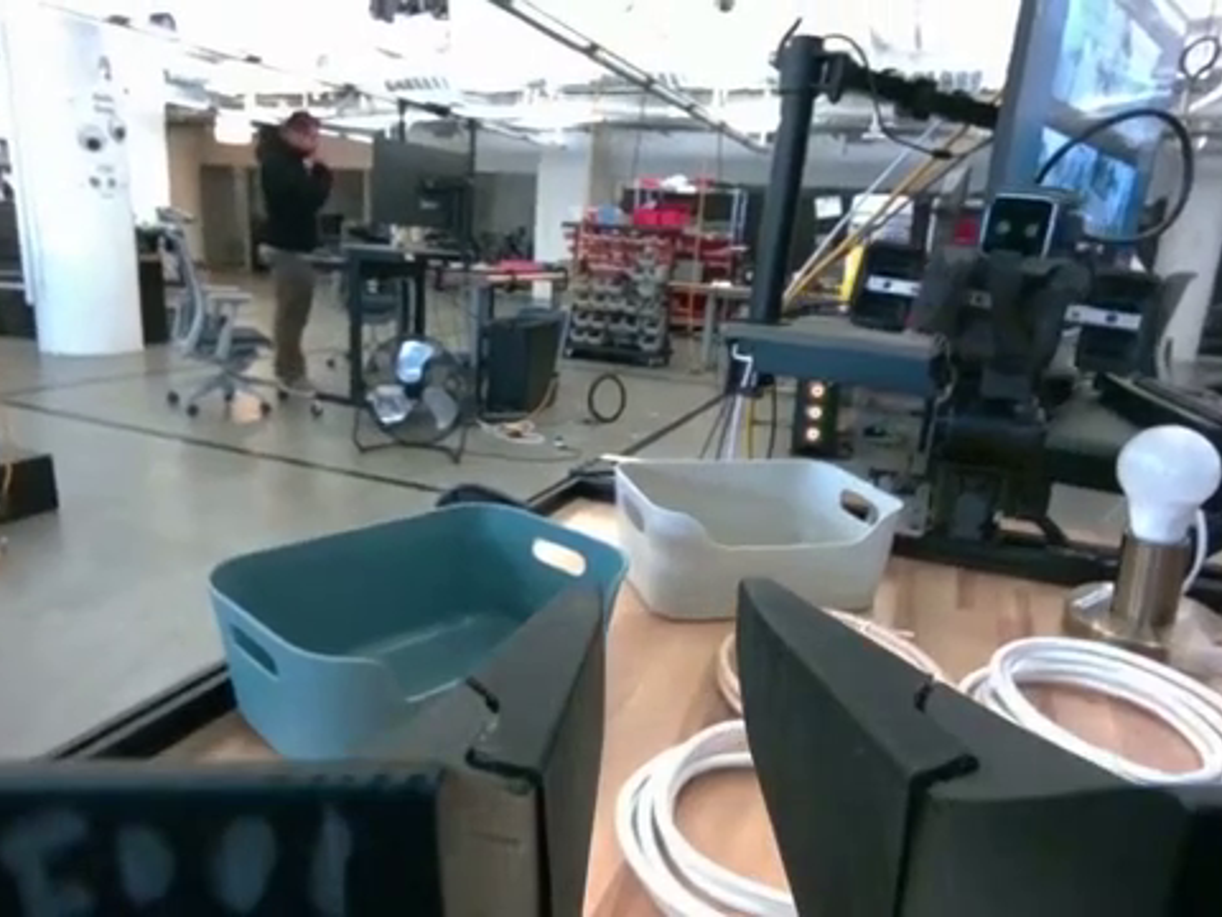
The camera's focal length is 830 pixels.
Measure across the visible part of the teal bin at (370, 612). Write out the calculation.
Actual size ≈ 20.1 cm
Edge pixels: (230, 669), (620, 579)
Size in pixels = √((620 − 230)² + (669 − 579)²) = 400 px
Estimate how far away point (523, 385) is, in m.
3.785
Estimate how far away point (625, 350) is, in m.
4.663
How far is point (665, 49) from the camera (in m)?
4.434
